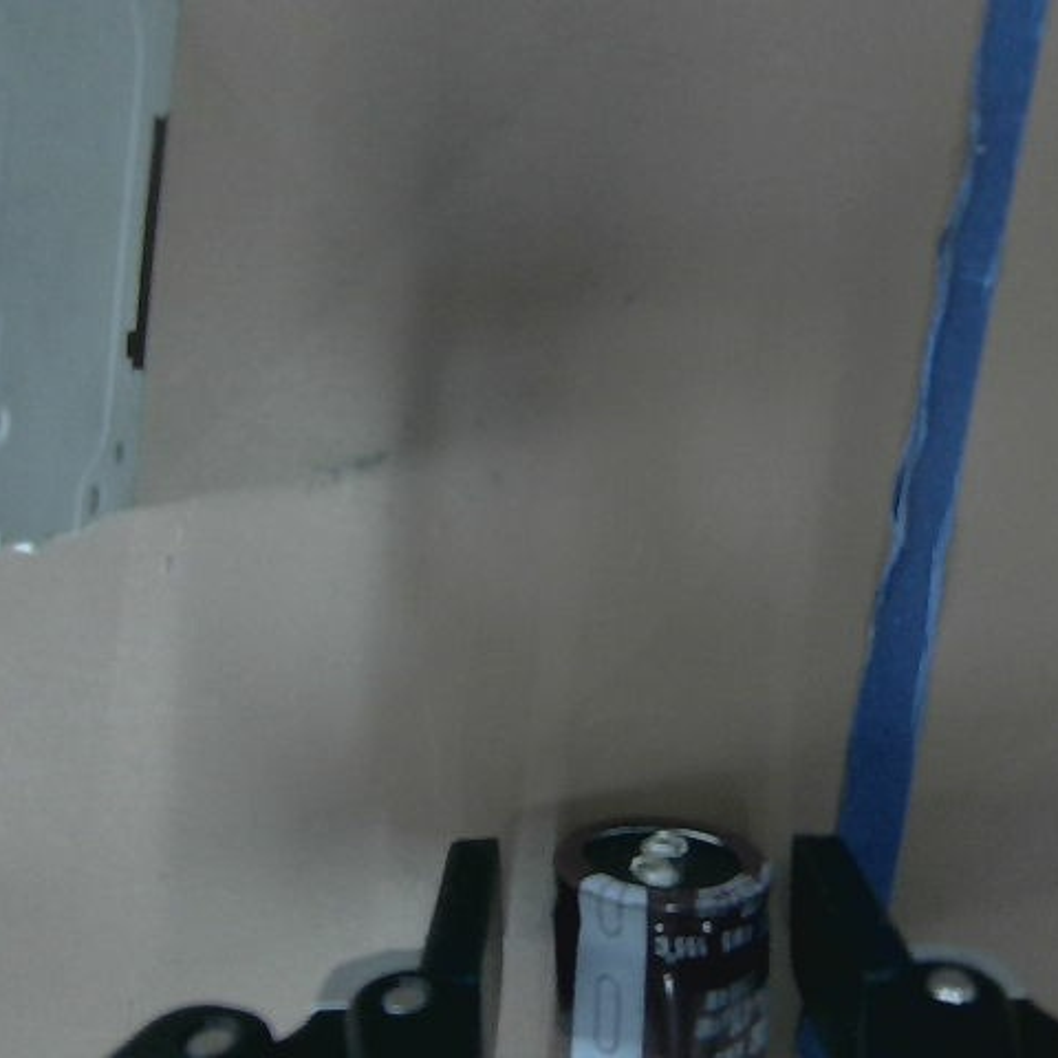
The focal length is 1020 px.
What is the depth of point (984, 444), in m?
0.154
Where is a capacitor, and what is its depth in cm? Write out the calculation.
Pixel: (662, 902)
Edge pixels: (556, 938), (768, 938)
Size in the image = 768 - 556 = 212 px
True size ≈ 2.8 cm
Distance = focal length × true size / size in the image = 1020 × 2.8 / 212 = 13.5 cm
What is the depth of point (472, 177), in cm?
14.7
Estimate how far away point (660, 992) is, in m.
0.129
